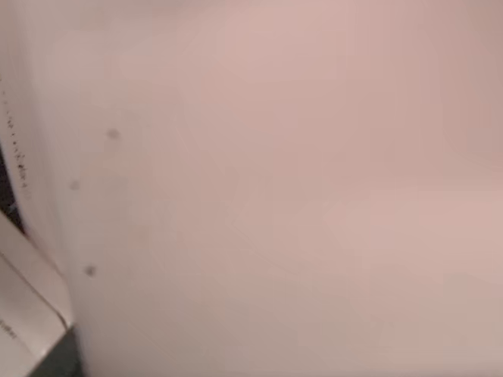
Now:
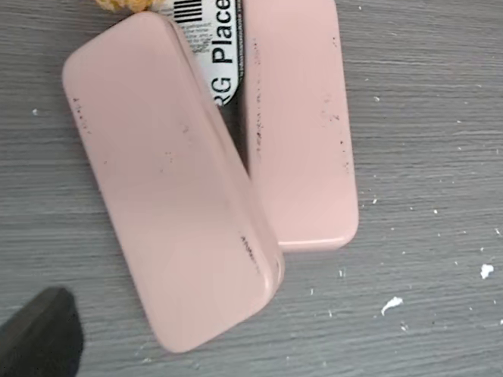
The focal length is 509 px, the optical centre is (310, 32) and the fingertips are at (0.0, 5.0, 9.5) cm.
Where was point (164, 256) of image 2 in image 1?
out of view
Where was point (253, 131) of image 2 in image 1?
[13, 165]
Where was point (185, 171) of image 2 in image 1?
out of view
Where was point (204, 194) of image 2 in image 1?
out of view
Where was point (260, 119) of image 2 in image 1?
[18, 148]
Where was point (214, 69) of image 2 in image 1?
out of view
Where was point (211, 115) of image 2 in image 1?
out of view
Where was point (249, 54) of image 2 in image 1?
out of view
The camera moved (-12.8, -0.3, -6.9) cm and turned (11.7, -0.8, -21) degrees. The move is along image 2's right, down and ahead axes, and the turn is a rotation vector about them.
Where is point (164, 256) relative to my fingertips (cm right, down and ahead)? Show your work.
In image 1: out of view, so can't triangulate
Depth by eye ≈ 25.0 cm
Right of the camera ≈ -7.2 cm
Down from the camera ≈ 10.3 cm
From the fingertips = (right, down, depth) − fingertips = (-7.2, 10.3, 25.0) − (0.0, 5.0, 9.5) = (-7.2, 5.3, 15.5) cm
Is that point where the fingertips would close? no
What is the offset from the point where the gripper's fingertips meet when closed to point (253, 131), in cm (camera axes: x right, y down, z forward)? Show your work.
In image 1: (13, 165)
Lens distortion: small
Without the rotation = (13, 165) rotated by (-11.7, 0.8, 21) degrees = (-42, 156)
Parallax in x = -42 − 253 = -295 px
Pixels from centre = -42 − 310 = -352 px
Depth = (focal length × move right − pixels from centre × move ahead) / parallax = (509 × (-12.8) − (-352) × (-6.9)) / (-295) = (-6515.2 − 2428.8) / (-295) = -8944 / (-295) = 30.3 cm
Right of the camera ≈ -3.4 cm
Down from the camera ≈ 5.5 cm
From the fingertips = (right, down, depth) − fingertips = (-3.4, 5.5, 30.3) − (0.0, 5.0, 9.5) = (-3.4, 0.5, 20.8) cm
Is that point where the fingertips would close? no
